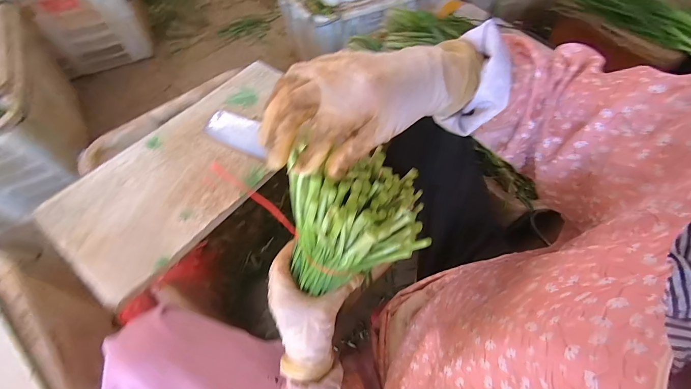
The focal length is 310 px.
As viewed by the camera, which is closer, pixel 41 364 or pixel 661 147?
pixel 661 147

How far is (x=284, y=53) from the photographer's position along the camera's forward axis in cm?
154.4

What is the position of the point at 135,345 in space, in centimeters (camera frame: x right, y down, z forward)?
(-23.4, 16.8, 34.1)

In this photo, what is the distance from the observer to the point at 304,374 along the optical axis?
1.104 ft

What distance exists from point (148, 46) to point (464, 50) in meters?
1.786

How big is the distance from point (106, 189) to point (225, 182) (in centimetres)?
24.4

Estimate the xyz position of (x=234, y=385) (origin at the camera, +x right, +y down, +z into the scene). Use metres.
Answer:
(-0.127, 0.220, 0.352)

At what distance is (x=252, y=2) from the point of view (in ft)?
6.116

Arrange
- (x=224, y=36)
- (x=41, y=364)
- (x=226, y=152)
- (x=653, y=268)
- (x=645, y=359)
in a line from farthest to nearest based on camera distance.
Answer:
1. (x=224, y=36)
2. (x=226, y=152)
3. (x=41, y=364)
4. (x=653, y=268)
5. (x=645, y=359)

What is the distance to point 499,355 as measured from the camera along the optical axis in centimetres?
22.6

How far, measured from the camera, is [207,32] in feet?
5.418

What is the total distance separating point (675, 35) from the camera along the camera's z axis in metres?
0.929

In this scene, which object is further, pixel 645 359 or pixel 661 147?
pixel 661 147

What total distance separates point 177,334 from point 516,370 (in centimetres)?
35.4

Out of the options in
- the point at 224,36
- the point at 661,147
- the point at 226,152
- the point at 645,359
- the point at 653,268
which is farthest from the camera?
the point at 224,36

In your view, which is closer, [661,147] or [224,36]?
[661,147]

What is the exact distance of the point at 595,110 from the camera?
29.0 cm

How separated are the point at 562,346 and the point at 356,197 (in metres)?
0.165

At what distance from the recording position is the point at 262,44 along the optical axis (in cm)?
163.2

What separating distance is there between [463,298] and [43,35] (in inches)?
74.55

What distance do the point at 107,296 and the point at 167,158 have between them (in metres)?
0.299

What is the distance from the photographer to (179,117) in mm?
735

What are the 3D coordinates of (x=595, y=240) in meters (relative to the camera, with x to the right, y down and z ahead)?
(0.221, 0.041, 0.271)
